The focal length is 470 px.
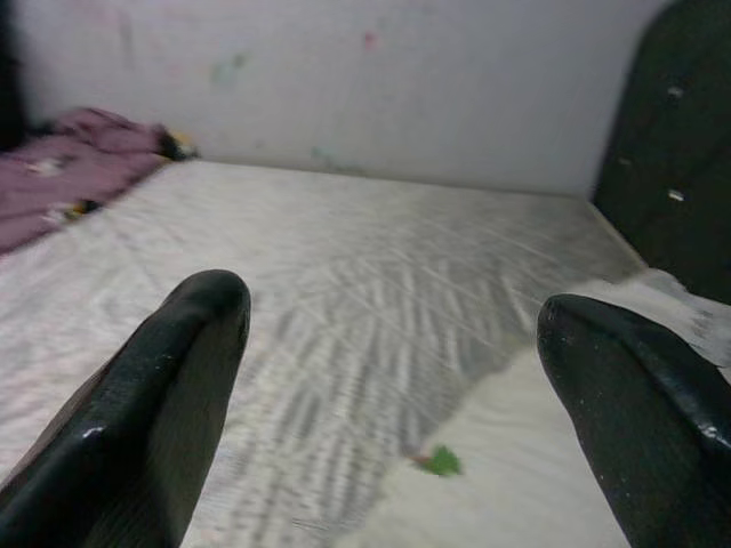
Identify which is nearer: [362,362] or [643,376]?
[643,376]

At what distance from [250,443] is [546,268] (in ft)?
2.363

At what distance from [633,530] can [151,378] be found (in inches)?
2.97

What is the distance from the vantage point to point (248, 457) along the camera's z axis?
0.542m

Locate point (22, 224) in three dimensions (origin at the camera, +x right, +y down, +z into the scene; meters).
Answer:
(-0.751, -0.106, 0.982)

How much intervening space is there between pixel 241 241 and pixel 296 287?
0.233 meters

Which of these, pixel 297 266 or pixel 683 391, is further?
pixel 297 266

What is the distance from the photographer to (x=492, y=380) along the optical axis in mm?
523

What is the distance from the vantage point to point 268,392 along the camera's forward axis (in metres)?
0.634

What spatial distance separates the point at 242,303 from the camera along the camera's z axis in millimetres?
99

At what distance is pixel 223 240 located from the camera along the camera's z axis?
102.6 cm

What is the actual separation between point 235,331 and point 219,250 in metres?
0.937

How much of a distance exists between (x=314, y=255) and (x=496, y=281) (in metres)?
0.381

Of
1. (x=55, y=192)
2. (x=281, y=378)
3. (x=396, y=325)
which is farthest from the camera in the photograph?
(x=55, y=192)

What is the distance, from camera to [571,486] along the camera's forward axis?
367mm

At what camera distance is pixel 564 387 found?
0.093 metres

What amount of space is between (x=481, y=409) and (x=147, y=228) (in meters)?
0.889

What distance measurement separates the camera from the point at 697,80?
3.029 feet

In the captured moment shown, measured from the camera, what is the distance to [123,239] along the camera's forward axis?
3.293ft

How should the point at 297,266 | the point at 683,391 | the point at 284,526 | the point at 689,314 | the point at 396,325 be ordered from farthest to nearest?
the point at 297,266
the point at 396,325
the point at 689,314
the point at 284,526
the point at 683,391

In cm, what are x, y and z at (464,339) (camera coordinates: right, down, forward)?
(15.2, 11.0, 76.8)

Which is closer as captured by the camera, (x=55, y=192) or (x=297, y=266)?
(x=297, y=266)

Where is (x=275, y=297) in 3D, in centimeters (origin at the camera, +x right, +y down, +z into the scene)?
(-17.5, 4.3, 83.8)
